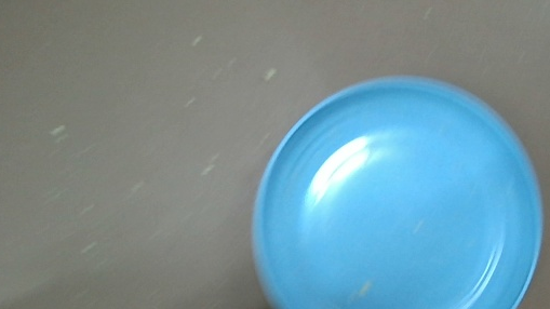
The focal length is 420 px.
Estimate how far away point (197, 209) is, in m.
0.292
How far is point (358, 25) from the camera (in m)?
0.312
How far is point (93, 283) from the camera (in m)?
0.281
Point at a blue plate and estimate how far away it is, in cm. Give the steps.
Pixel: (398, 224)
Edges: (252, 226), (542, 226)
Span in pixels = 542 - 252 = 290 px
True span ≈ 20.8 cm
Depth = focal length × true span / span in pixels = 420 × 20.8 / 290 = 30.1 cm
